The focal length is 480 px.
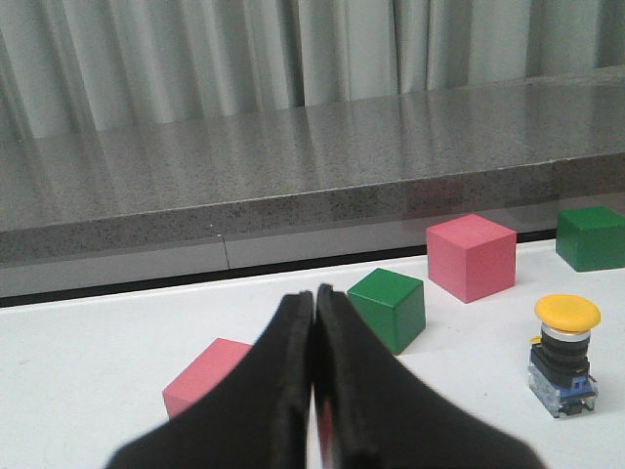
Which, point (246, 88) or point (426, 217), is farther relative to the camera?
point (246, 88)

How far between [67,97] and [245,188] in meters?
0.811

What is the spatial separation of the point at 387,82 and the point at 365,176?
639 millimetres

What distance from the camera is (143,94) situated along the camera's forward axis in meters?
1.151

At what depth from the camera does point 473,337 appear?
417 millimetres

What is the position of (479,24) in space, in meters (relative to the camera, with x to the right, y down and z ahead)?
(0.395, -0.445, 1.144)

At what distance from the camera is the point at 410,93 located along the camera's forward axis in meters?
1.119

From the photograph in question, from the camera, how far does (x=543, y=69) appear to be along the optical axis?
3.878 feet

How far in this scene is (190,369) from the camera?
32.7 cm

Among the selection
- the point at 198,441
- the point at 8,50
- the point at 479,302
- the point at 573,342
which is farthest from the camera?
the point at 8,50

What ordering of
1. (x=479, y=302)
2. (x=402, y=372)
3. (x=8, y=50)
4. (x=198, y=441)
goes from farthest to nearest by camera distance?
(x=8, y=50) > (x=479, y=302) > (x=402, y=372) > (x=198, y=441)

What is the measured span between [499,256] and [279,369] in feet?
1.384

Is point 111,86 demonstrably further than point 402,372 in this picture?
Yes

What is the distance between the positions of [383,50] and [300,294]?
1064mm

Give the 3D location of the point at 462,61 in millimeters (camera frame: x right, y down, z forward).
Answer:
(361, -367, 1166)

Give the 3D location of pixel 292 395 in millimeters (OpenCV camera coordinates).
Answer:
(-3, 28, 75)

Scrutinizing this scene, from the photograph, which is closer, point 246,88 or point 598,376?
point 598,376

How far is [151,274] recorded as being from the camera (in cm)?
57.5

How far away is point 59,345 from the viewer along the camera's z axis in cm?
48.5

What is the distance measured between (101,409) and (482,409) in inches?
11.71

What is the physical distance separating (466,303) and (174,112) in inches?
35.52

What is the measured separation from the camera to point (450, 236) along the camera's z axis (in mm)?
468

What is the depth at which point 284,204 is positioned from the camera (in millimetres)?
533
